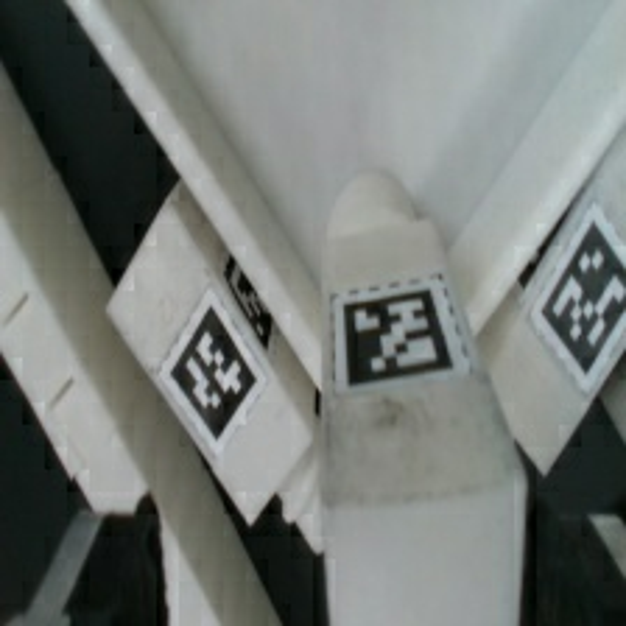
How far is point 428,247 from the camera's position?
0.367 feet

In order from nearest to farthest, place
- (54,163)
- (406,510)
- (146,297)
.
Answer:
(406,510) < (146,297) < (54,163)

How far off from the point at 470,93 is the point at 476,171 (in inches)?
0.59

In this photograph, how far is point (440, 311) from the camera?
9.4cm

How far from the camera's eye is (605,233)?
0.125 metres

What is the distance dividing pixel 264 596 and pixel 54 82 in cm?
13.7

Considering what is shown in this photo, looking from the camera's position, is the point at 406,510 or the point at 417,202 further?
the point at 417,202

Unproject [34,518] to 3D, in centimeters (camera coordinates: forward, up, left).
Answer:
(19.0, -5.1, 12.1)

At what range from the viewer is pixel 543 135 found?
0.136 meters

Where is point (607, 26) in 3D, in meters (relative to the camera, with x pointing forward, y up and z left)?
(0.134, 0.048, -0.088)

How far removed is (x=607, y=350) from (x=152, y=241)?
0.138 m

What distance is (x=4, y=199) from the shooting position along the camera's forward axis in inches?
5.22

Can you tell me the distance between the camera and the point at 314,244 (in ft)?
0.518

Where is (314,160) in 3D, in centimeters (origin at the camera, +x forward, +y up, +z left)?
(15.1, 2.8, 0.1)

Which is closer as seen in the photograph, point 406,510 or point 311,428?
point 406,510

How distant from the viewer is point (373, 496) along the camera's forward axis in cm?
6.7

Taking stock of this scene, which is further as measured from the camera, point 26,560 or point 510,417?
point 26,560

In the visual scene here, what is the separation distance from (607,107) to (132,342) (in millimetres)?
141

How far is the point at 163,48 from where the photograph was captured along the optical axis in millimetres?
138

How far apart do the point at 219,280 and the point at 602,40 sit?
123 mm

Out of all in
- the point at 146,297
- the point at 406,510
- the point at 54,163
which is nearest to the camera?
the point at 406,510

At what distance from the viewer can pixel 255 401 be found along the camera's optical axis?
0.466ft
